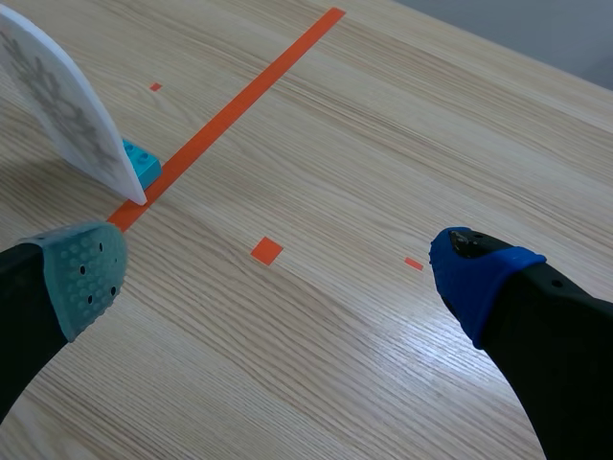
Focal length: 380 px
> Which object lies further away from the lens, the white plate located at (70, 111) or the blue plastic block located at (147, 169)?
That would be the blue plastic block.
